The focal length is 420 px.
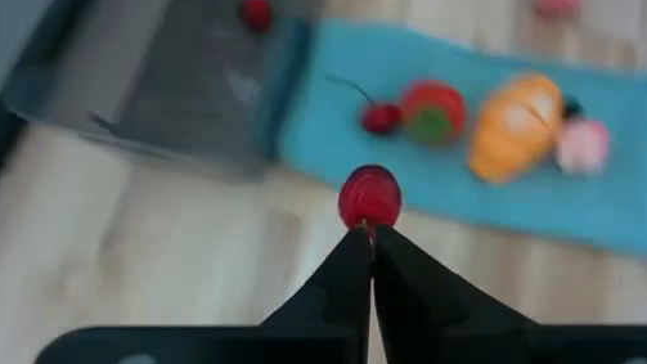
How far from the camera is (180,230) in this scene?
274 mm

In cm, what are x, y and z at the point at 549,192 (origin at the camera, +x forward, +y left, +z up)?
(24.3, -13.4, -0.6)

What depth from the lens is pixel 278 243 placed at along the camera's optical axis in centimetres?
26.4

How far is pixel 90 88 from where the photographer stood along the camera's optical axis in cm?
30.6

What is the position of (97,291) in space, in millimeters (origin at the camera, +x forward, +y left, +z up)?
(269, 145, -70)

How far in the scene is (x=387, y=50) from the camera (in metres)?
0.269

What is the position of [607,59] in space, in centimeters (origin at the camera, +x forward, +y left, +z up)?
(27.2, -19.1, 8.2)

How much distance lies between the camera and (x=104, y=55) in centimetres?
31.3

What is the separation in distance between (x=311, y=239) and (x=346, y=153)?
5.8 cm

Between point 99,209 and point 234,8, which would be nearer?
point 99,209

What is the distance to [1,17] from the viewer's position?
1425mm

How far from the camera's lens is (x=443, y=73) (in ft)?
0.881

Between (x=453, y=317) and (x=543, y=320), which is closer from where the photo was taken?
(x=453, y=317)

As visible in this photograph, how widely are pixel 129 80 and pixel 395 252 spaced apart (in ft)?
0.932

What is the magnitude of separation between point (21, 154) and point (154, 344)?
0.335m

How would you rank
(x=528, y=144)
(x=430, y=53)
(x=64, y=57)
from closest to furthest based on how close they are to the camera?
(x=528, y=144) → (x=430, y=53) → (x=64, y=57)

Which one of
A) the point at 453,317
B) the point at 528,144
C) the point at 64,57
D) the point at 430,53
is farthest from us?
the point at 64,57

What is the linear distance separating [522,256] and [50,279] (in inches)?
11.74

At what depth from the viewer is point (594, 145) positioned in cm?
22.5

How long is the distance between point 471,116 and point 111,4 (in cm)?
28.6

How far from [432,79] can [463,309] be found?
22.8cm

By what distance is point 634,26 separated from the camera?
0.277m

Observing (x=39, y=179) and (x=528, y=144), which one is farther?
(x=39, y=179)
